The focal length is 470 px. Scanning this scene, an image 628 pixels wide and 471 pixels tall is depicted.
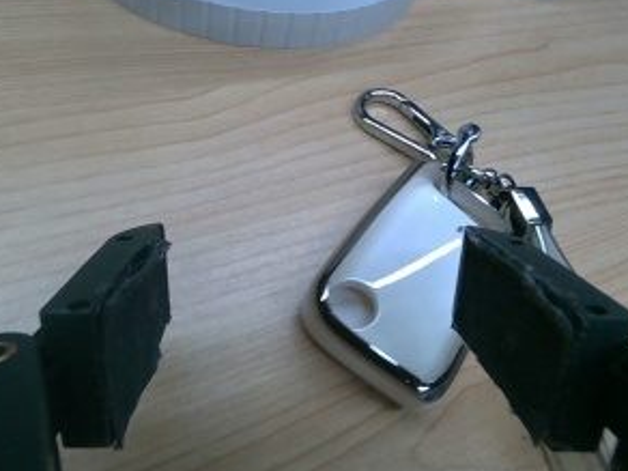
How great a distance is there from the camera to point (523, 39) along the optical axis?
223mm

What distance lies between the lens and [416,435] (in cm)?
11.9

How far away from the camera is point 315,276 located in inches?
5.31

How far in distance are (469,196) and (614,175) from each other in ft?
0.249

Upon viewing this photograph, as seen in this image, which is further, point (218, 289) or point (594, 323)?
point (218, 289)

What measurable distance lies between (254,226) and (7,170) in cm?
7.4

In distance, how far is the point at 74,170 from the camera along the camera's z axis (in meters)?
0.133

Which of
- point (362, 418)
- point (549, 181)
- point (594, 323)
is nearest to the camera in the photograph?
point (594, 323)

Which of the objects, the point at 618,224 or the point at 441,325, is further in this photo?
the point at 618,224

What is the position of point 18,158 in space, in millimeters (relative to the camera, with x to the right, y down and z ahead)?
(-88, -23, 131)

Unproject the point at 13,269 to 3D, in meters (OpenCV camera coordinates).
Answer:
(-0.078, 0.009, 0.114)

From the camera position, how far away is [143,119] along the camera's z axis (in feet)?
0.489

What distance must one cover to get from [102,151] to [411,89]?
0.118m

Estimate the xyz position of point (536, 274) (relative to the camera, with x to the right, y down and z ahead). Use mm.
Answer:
(36, 6, 81)

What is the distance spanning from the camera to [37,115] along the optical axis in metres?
0.140

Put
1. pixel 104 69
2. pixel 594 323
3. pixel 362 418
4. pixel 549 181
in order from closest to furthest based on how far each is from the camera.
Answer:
pixel 594 323 → pixel 362 418 → pixel 104 69 → pixel 549 181

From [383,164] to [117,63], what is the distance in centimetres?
10.1

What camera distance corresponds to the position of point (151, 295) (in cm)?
8.3

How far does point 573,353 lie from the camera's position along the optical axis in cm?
7.0

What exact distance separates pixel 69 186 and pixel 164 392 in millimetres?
67

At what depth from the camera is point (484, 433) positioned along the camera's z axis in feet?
0.405

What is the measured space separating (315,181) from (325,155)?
0.040 ft

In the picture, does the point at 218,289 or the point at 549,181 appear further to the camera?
the point at 549,181
